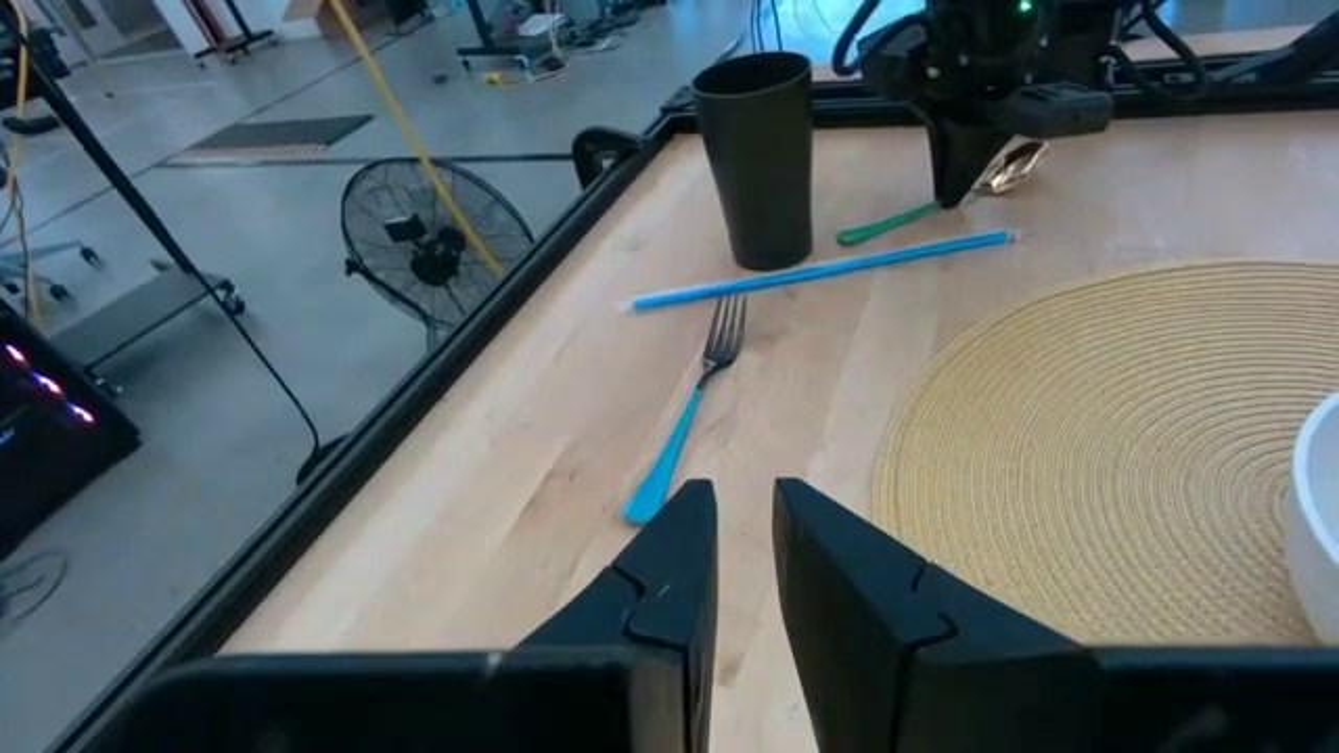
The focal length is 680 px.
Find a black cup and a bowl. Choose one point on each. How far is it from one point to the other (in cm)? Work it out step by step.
Black cup: pixel (764, 226), depth ≈ 46.7 cm
Bowl: pixel (1304, 500), depth ≈ 20.9 cm
Offset in the image plane ≈ 19.7 cm
Depth offset = 46.7 - 20.9 = 25.8 cm
Total distance = √(offset in the image plane² + depth offset²) = √(19.7² + 25.8²) = 32.5 cm
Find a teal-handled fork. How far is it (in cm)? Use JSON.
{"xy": [722, 346], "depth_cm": 43.9}
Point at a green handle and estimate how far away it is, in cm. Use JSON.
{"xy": [852, 237], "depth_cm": 49.9}
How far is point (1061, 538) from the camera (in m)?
0.29
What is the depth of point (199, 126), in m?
4.28
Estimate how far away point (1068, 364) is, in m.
0.36
